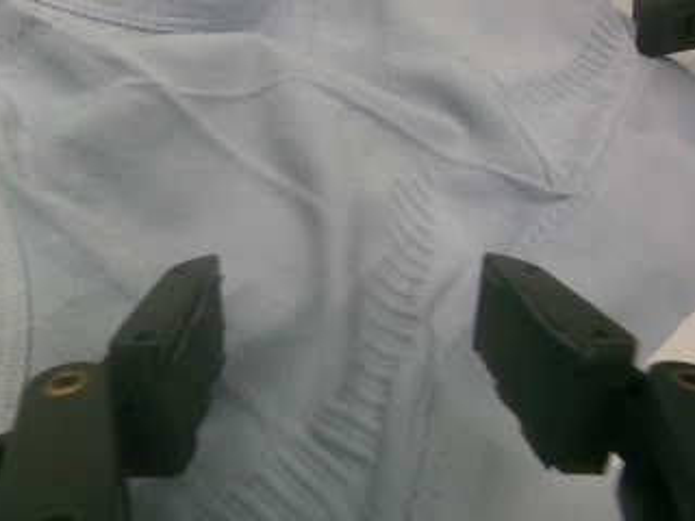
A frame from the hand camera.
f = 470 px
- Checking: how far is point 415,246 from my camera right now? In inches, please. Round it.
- Estimated at 6 inches.
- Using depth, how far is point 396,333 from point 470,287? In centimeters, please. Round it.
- About 4 centimeters apart.
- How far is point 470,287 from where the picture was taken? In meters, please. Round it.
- It's about 0.15 meters away.
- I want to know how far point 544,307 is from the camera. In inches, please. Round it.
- Roughly 3 inches from the viewpoint.
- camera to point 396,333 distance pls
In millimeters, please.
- It's 131 millimeters away.
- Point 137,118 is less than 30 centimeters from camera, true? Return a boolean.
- true
